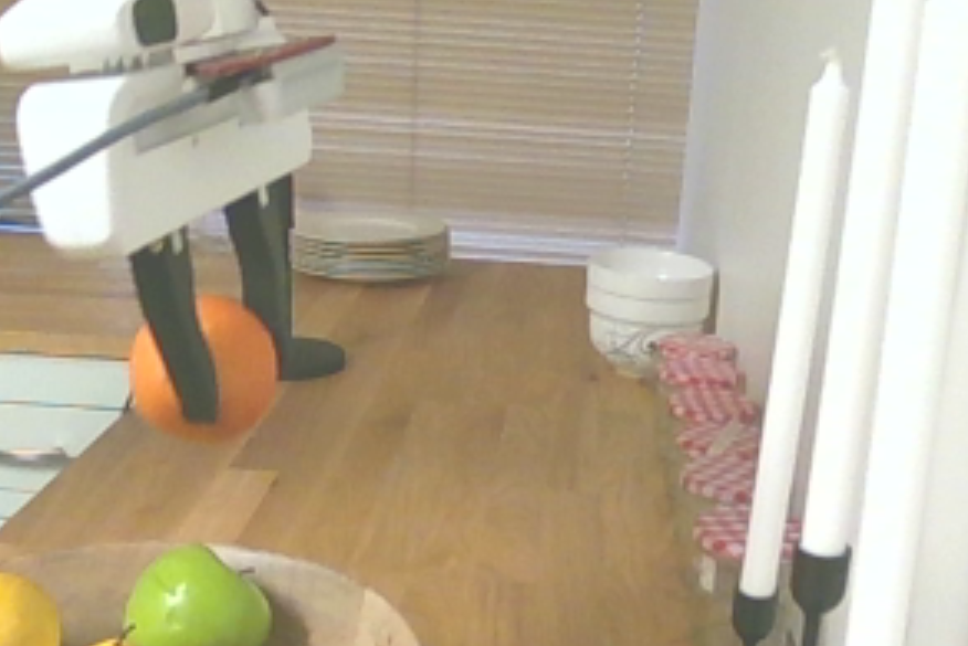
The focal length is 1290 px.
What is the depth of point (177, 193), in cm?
58.5
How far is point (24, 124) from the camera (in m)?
0.538
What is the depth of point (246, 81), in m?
0.646
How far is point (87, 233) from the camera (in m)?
0.543
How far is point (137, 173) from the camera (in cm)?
55.7
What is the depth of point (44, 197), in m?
0.543
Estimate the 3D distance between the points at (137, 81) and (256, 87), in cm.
11.8
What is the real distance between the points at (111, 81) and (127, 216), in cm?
5.7
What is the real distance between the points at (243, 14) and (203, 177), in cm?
7.6
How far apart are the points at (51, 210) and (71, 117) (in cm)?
4.1
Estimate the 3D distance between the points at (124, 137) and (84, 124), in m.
0.023
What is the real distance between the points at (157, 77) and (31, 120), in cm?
5.7
